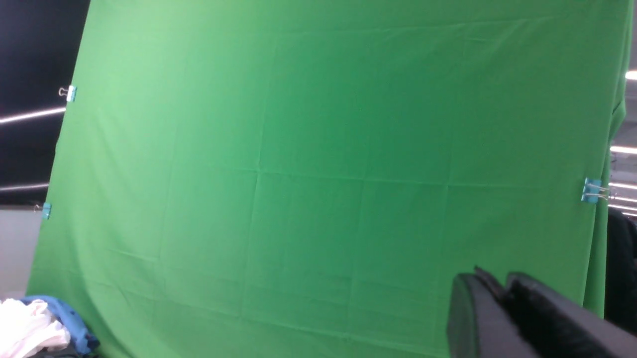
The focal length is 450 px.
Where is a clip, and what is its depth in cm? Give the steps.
Location: (593, 193)
Endpoints: (583, 189), (609, 193)
Size in the image = sqrt((609 - 583)^2 + (193 - 189)^2) = 26 px
Real size: about 3.3 cm
Depth = focal length * real size / size in the image = 450 * 3.3 / 26 = 57.1 cm
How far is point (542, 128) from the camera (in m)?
0.598
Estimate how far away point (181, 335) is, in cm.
78.1
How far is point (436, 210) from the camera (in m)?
0.638
